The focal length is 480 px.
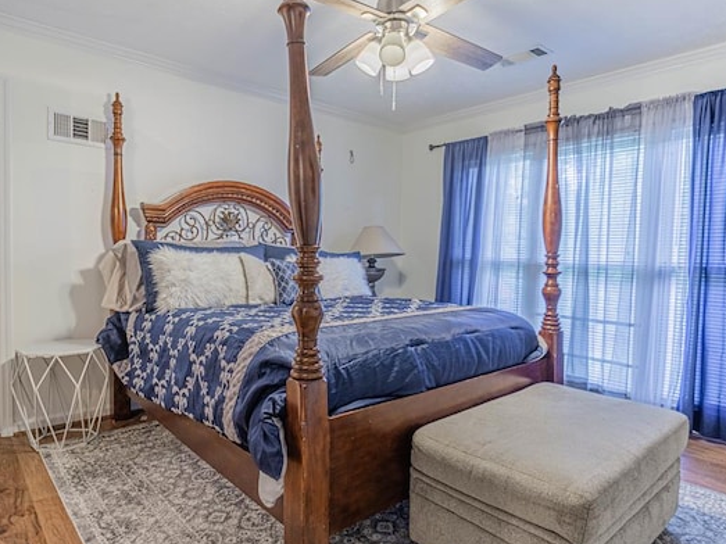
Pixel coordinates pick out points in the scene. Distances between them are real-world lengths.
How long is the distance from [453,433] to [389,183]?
365 centimetres

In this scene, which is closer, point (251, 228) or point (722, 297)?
point (722, 297)

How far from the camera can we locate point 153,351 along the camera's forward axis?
246cm

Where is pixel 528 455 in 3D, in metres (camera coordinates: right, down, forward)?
(0.53, 0.59, 1.53)

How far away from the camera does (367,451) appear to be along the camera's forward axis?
5.67 ft

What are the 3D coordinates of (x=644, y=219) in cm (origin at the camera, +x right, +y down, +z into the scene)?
(192, -35, 334)

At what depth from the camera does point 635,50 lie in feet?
10.4

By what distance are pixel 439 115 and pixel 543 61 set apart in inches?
54.9

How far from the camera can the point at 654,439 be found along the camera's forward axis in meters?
1.74

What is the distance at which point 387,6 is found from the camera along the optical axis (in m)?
2.15

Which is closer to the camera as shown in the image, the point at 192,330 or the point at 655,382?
the point at 192,330

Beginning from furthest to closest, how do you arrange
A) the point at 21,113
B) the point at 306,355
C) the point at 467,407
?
the point at 21,113 > the point at 467,407 > the point at 306,355

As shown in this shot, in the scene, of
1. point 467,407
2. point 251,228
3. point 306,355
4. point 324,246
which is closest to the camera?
point 306,355

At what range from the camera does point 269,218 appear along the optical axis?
393 centimetres

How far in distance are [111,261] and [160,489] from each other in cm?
147

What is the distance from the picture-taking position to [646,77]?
3427mm

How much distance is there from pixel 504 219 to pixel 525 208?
0.66 feet

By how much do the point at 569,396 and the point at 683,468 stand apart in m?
1.03

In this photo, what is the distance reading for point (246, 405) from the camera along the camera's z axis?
5.37 ft

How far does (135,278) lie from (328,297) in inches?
49.2

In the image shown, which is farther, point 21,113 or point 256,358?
point 21,113

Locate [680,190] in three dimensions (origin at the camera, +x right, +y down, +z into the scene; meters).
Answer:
(2.08, -0.53, 3.21)

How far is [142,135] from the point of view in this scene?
330 cm
